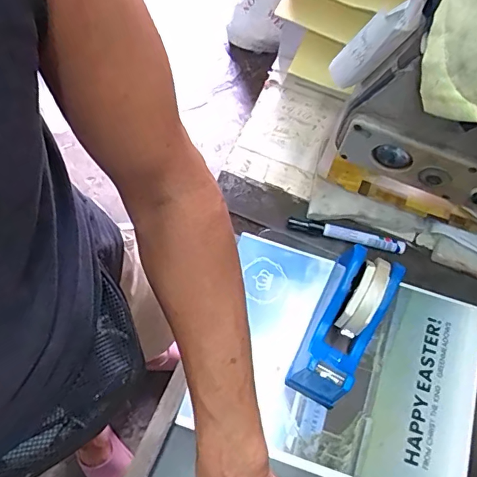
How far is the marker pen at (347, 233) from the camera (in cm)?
56.4
